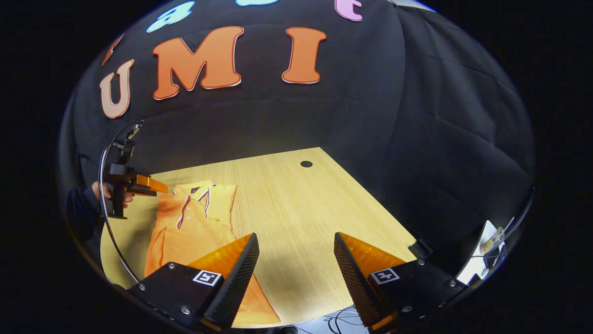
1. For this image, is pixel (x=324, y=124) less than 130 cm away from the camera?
yes
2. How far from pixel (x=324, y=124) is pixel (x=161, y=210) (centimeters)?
78.5 cm
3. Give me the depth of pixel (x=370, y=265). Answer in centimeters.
7.9 cm
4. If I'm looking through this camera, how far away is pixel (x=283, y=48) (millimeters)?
435 mm
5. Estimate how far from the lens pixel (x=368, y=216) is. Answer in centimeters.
42.5 cm
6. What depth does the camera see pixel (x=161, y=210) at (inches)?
15.1 in
